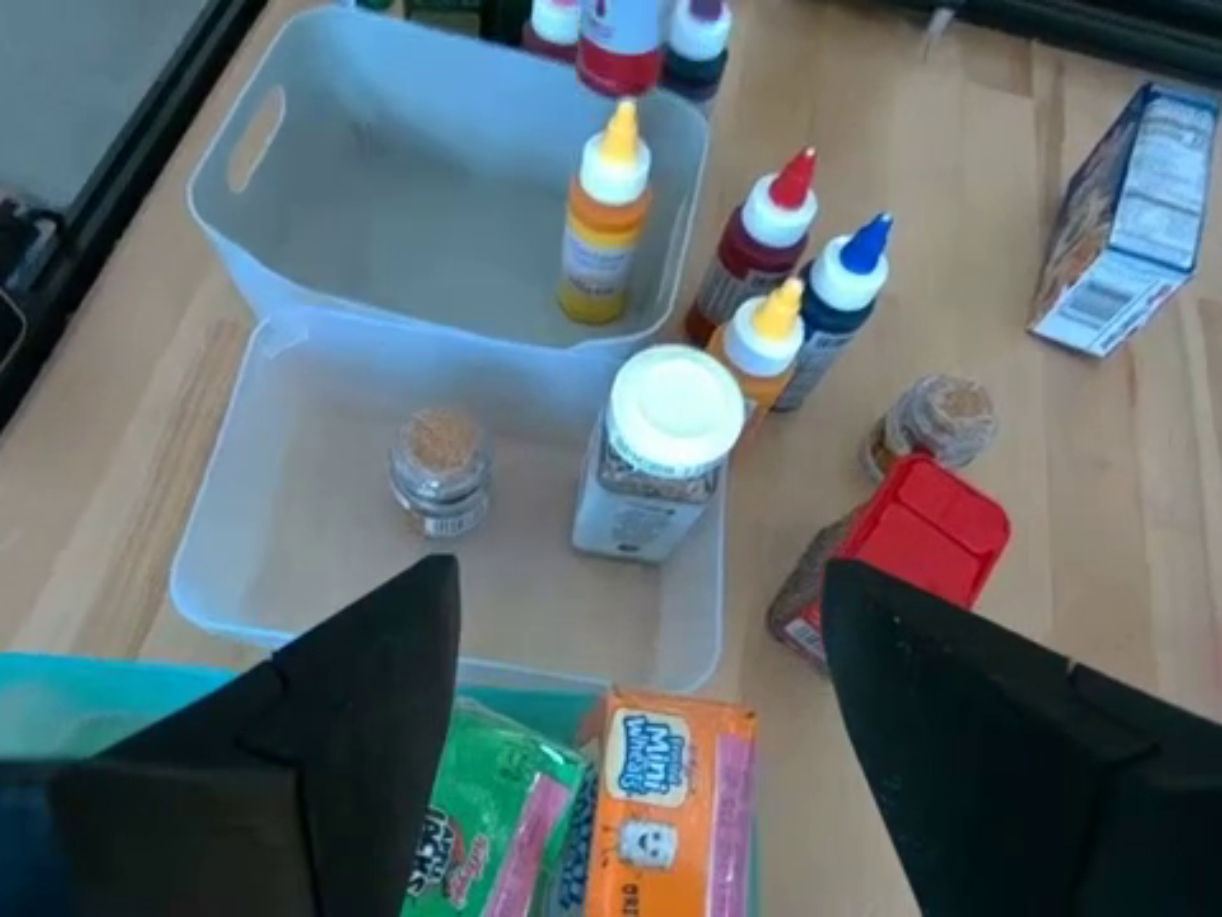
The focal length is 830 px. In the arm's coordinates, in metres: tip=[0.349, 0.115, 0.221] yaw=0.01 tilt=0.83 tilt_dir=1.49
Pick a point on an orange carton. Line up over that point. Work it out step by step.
Orange carton: at (668, 803)
Going straight down, the gripper lands at: (568, 728)
Error right in the picture ≈ 0.022 m
Error up in the picture ≈ -0.018 m
Picture right, in the arm's axes = (cos(yaw), sin(yaw)) = (cos(0.01), sin(0.01)) = (1.000, 0.010)
Picture up, in the arm's axes = (-sin(yaw), cos(yaw)) = (-0.010, 1.000)
Move = error right * picture right + error up * picture up = 0.022 * (1.000, 0.010) + (-0.018) * (-0.010, 1.000) = (0.022, -0.018) m
New position = tip + move = (0.349, 0.115) + (0.022, -0.018) = (0.371, 0.097) m
Distance to move = sqrt(0.022^2 + (-0.018)^2) = 0.028 m
Already lined up (within 0.02 m)? 0.028 >= 0.02, so no
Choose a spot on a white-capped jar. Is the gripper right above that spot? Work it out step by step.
White-capped jar: at (673, 416)
Going straight down, the gripper lands at: (568, 728)
Error right in the picture ≈ 0.035 m
Error up in the picture ≈ 0.100 m
Picture right, in the arm's axes = (cos(yaw), sin(yaw)) = (cos(0.01), sin(0.01)) = (1.000, 0.010)
Picture up, in the arm's axes = (-sin(yaw), cos(yaw)) = (-0.010, 1.000)
Move = error right * picture right + error up * picture up = 0.035 * (1.000, 0.010) + 0.100 * (-0.010, 1.000) = (0.034, 0.100) m
New position = tip + move = (0.349, 0.115) + (0.034, 0.100) = (0.383, 0.215) m
Distance to move = sqrt(0.034^2 + 0.100^2) = 0.106 m
Lined up (within 0.02 m)? 0.106 >= 0.02, so no
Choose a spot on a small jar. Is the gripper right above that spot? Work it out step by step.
Small jar: at (441, 444)
Going straight down, the gripper lands at: (568, 728)
Error right in the picture ≈ -0.042 m
Error up in the picture ≈ 0.108 m
Picture right, in the arm's axes = (cos(yaw), sin(yaw)) = (cos(0.01), sin(0.01)) = (1.000, 0.010)
Picture up, in the arm's axes = (-sin(yaw), cos(yaw)) = (-0.010, 1.000)
Move = error right * picture right + error up * picture up = -0.042 * (1.000, 0.010) + 0.108 * (-0.010, 1.000) = (-0.043, 0.108) m
New position = tip + move = (0.349, 0.115) + (-0.043, 0.108) = (0.306, 0.223) m
Distance to move = sqrt((-0.043)^2 + 0.108^2) = 0.116 m
Lined up (within 0.02 m)? 0.116 >= 0.02, so no
